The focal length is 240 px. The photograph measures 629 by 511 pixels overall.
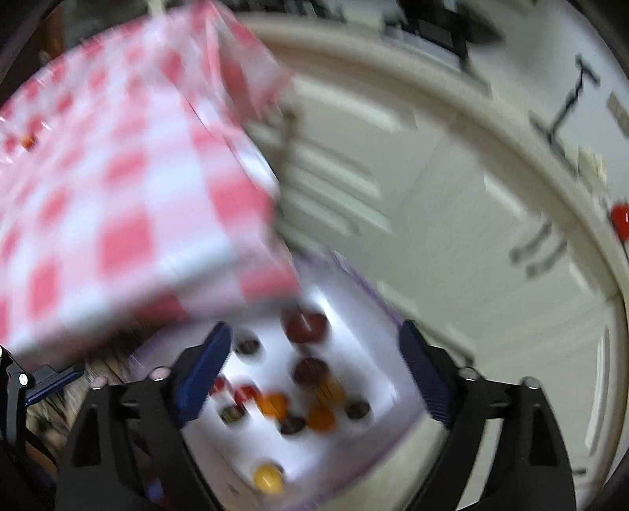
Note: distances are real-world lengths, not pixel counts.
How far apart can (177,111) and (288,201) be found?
44.3 cm

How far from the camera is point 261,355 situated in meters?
0.35

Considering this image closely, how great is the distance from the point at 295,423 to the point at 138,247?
11.63 inches

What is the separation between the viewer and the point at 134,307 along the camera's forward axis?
0.15m

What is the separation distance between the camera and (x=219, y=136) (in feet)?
0.75

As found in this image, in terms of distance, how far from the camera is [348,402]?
331 mm

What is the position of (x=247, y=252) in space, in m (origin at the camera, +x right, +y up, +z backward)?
(-0.052, 0.006, -0.181)

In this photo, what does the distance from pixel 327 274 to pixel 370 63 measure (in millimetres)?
348

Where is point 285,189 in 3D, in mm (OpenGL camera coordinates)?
(-84, 197, -649)

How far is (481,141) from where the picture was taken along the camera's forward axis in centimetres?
28.6

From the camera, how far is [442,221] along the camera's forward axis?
451mm

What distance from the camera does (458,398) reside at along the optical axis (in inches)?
2.38

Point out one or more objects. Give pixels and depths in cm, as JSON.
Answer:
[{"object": "red-white checked cloth", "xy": [118, 197], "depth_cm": 17.3}]

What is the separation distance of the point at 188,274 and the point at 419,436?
0.78 meters

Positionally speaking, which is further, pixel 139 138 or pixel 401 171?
pixel 401 171

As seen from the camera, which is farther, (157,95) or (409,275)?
(409,275)

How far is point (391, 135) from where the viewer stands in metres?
0.38

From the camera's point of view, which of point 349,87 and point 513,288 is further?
point 513,288
